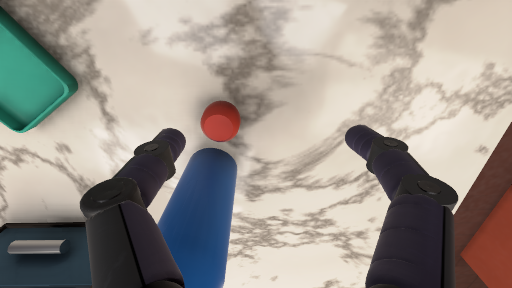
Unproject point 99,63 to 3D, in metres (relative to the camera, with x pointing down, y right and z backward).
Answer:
(-0.076, -0.148, -0.203)

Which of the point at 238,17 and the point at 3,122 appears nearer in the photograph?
the point at 238,17

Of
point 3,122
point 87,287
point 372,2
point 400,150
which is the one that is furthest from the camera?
point 87,287

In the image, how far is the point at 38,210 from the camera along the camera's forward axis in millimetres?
301

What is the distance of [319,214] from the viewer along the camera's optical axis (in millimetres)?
303

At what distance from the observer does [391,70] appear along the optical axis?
205mm

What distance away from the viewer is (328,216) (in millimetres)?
305

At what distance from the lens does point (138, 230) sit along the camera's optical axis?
67mm

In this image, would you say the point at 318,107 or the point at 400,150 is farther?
the point at 318,107

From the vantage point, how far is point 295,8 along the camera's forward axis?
0.180 metres

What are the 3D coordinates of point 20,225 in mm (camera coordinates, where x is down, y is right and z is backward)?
(117, -339, -309)

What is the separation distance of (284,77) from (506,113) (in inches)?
9.41

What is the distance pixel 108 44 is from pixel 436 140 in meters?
0.352

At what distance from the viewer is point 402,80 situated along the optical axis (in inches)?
8.26

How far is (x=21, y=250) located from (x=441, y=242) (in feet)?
1.333

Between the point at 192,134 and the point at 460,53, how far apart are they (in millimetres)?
272

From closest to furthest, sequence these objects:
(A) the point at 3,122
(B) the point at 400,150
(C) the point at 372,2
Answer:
(B) the point at 400,150 < (C) the point at 372,2 < (A) the point at 3,122

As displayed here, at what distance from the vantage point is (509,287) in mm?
1455

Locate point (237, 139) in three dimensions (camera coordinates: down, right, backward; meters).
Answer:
(-0.005, -0.021, -0.243)

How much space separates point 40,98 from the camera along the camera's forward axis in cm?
21.7

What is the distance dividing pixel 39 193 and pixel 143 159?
0.303 metres

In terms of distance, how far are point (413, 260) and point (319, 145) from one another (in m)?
0.195

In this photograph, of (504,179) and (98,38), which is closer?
(98,38)
